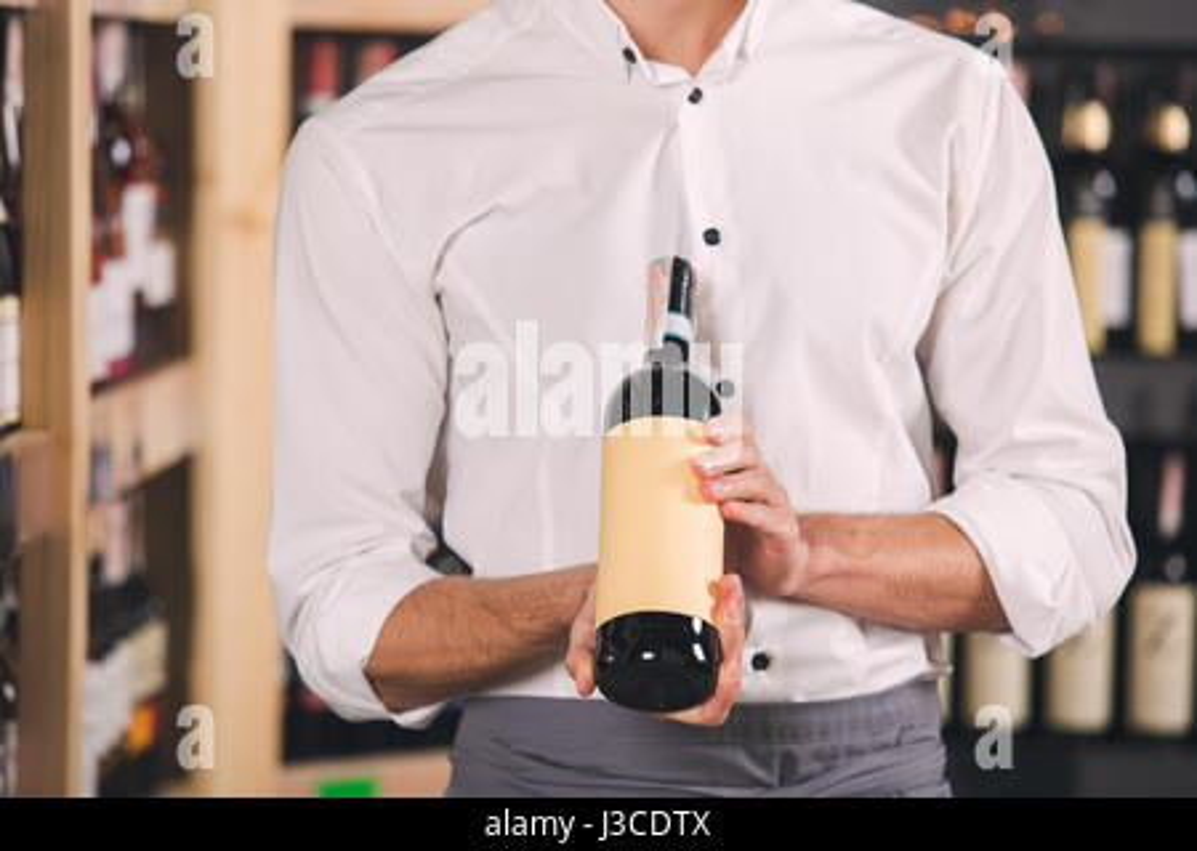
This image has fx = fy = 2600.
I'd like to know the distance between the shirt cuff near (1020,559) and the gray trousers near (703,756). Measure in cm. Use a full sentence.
The distance separating the shirt cuff near (1020,559) and the gray trousers near (703,756) is roughly 25 cm.
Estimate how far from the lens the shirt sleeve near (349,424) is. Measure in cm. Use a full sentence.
Looking through the camera, the shirt sleeve near (349,424) is about 176 cm away.
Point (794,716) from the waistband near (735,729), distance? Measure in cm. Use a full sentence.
The distance of point (794,716) from the waistband near (735,729) is about 4 cm.
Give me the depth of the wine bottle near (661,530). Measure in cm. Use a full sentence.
The range from the camera to the wine bottle near (661,530) is 155 cm.
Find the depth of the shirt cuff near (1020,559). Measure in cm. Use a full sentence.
Relative to the camera, the shirt cuff near (1020,559) sits at a depth of 169 cm.
